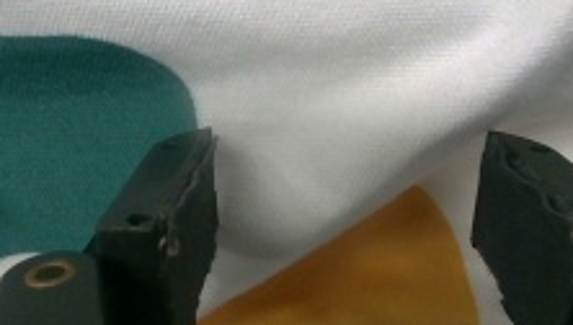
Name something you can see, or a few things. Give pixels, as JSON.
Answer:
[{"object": "fabric", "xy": [326, 6]}]

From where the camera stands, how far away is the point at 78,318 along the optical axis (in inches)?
2.42

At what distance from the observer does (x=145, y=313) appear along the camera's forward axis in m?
0.075

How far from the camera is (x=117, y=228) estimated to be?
0.238 feet

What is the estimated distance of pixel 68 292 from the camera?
6.6cm

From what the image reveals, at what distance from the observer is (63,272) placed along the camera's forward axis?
0.070m

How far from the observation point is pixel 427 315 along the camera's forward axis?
0.149 metres
